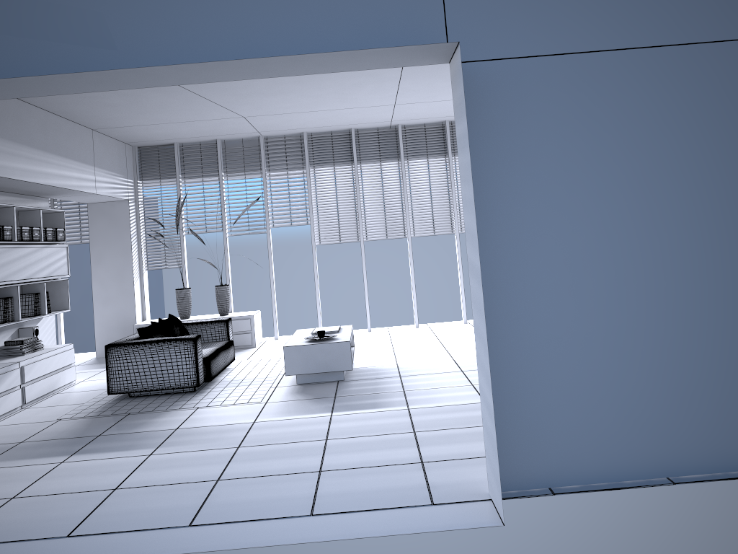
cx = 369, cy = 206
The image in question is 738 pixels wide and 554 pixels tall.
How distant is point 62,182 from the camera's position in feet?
23.7

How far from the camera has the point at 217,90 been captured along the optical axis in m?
6.75

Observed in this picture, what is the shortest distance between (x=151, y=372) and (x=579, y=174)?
457 centimetres

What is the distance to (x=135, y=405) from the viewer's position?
230 inches

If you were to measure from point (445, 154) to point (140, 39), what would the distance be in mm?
6748

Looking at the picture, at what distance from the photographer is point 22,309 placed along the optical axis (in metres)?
7.11

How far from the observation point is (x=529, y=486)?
3228 mm

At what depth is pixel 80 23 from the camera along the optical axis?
3356mm

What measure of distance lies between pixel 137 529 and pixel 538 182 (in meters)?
2.67

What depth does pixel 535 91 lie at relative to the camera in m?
3.35

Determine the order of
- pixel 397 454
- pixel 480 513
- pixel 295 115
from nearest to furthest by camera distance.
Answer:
pixel 480 513 < pixel 397 454 < pixel 295 115

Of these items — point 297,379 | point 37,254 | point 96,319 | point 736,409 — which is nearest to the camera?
point 736,409

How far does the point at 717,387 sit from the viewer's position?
3.26 m

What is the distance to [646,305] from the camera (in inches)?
129

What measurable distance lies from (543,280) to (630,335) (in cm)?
53

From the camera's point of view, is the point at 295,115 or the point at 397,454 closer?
the point at 397,454

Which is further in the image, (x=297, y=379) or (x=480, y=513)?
(x=297, y=379)

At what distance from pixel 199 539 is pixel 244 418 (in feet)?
6.97

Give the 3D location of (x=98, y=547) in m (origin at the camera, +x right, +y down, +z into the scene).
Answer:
(-1.27, 1.60, 2.98)

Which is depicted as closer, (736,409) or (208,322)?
(736,409)

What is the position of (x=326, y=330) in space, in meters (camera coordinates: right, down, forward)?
(-0.46, 1.34, 6.88)

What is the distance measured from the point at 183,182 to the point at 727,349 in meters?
7.97

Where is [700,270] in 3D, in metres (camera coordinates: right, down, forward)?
(1.72, 0.33, 3.29)
